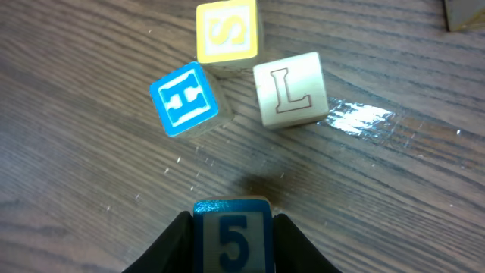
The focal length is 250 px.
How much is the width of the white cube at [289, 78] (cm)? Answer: Approximately 3.0 cm.
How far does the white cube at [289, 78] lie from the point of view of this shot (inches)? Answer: 4.5 in, roughly.
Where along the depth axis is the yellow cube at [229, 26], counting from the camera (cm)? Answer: Maybe 12.0 cm.
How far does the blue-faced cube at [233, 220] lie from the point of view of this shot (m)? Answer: Looks like 0.083 m.
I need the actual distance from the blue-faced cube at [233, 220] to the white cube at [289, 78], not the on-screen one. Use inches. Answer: They're about 2.7 in apart.
